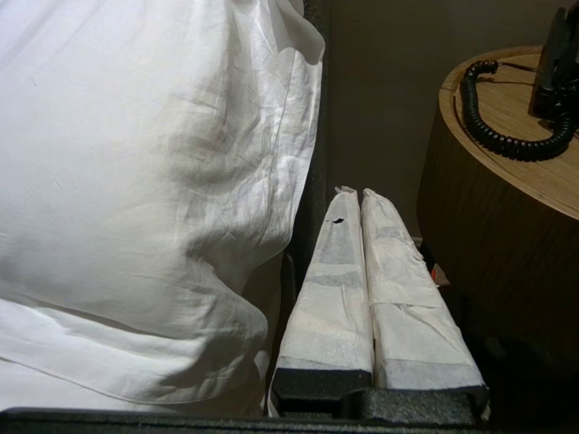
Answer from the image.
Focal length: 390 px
measured depth of the spot at pixel (230, 352): 29.4 centimetres
the spot at pixel (17, 137) distance from viewpoint: 27.0 centimetres
distance the spot at pixel (341, 23) to the spot at pixel (504, 87): 31.1 centimetres
front-most of the spot at pixel (37, 126), the spot at pixel (284, 173): the spot at pixel (37, 126)
the spot at pixel (341, 23) distance to camera: 64.6 centimetres
measured distance the spot at pixel (17, 137) to the spot at pixel (37, 126): 1.3 centimetres
the spot at pixel (504, 87)-the spot at pixel (144, 234) closer to camera: the spot at pixel (144, 234)
